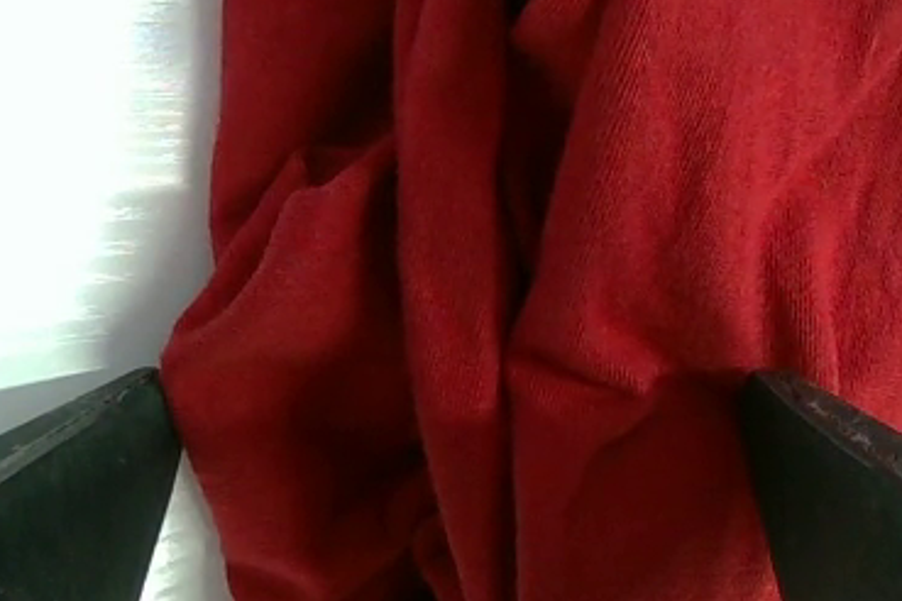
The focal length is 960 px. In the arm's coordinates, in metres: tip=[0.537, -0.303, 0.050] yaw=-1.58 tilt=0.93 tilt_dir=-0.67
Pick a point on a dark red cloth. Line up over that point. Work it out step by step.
Dark red cloth: at (641, 50)
Where the gripper would land: (455, 386)
Gap right in the picture ~ -0.002 m
Gap up in the picture ~ 0.049 m
Picture right, in the arm's axes = (cos(yaw), sin(yaw)) = (cos(-1.58), sin(-1.58)) = (-0.009, -1.000)
Picture up, in the arm's axes = (-sin(yaw), cos(yaw)) = (1.000, -0.009)
Move = gap right * picture right + gap up * picture up = -0.002 * (-0.009, -1.000) + 0.049 * (1.000, -0.009) = (0.049, 0.002) m
New position = tip + move = (0.537, -0.303) + (0.049, 0.002) = (0.586, -0.301) m
Distance to move = sqrt(0.049**2 + 0.002**2) = 0.049 m
Already lined up (within 0.02 m)? 0.049 >= 0.02, so no
